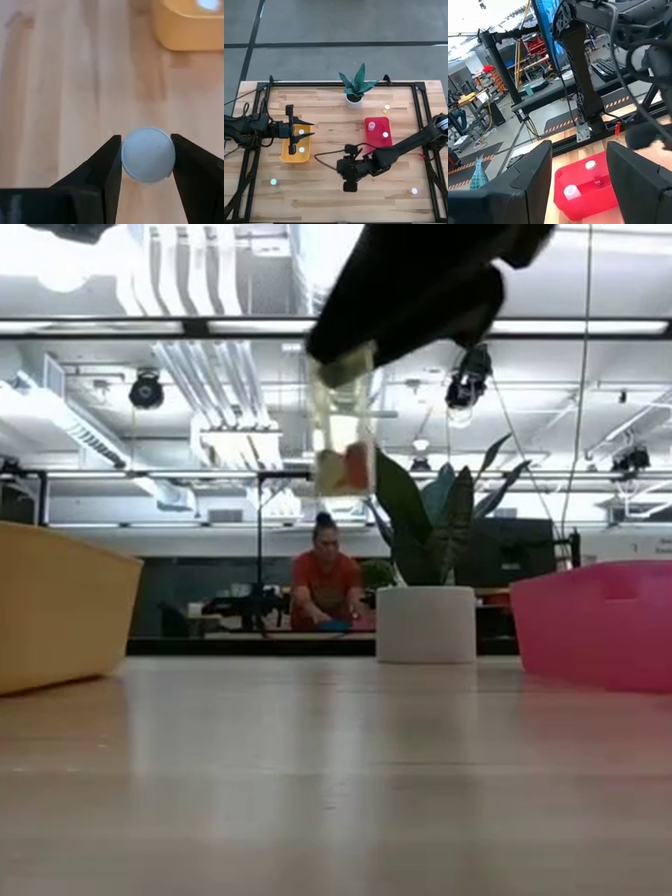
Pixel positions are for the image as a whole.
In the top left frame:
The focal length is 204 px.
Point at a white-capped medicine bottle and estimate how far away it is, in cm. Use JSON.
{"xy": [148, 154], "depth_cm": 9.4}
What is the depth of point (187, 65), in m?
0.279
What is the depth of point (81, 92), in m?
0.252
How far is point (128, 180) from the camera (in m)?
0.221
